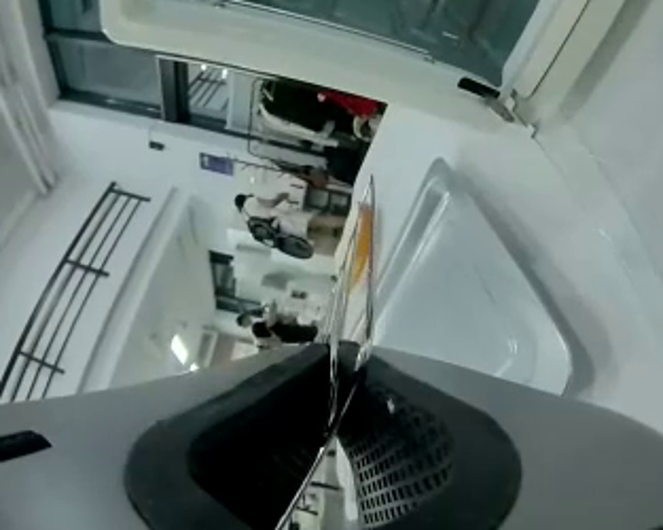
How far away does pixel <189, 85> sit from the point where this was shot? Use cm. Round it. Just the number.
303
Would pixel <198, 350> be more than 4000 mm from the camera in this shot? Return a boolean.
True
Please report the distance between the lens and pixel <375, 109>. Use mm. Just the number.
2621
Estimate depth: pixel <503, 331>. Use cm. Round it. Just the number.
18
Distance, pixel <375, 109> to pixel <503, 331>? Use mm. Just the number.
2848
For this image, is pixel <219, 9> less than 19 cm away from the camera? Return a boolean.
True
